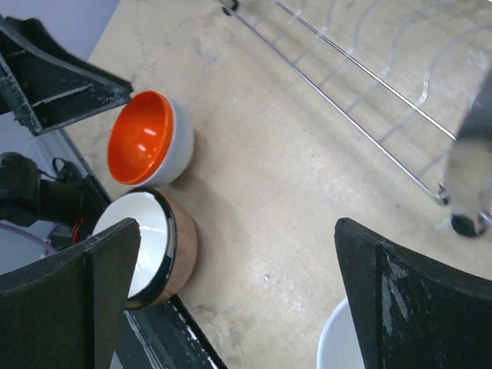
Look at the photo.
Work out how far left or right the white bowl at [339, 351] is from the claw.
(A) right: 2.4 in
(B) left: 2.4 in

(A)

